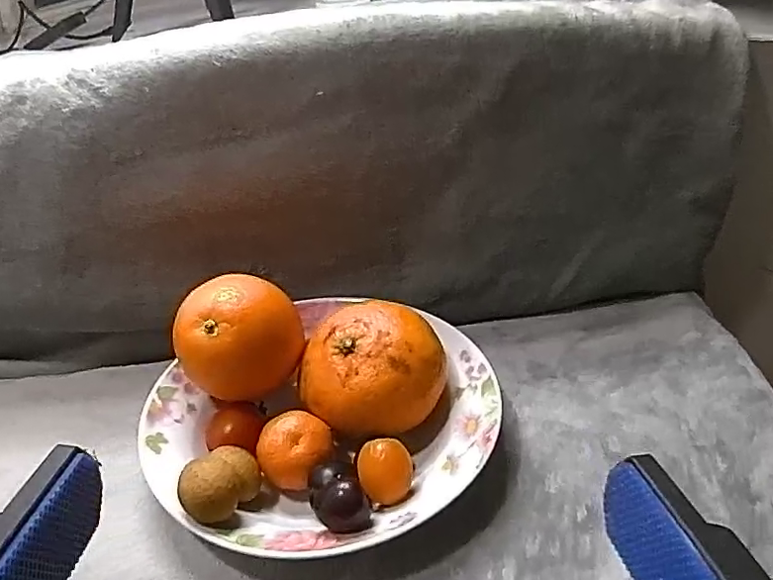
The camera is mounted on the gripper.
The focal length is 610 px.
How much jaw opening does the small orange fruit at (x=296, y=441) require? Use centimeters. -> 2.9 cm.
What is the depth value of the plate? Use centimeters. -> 27.2 cm.
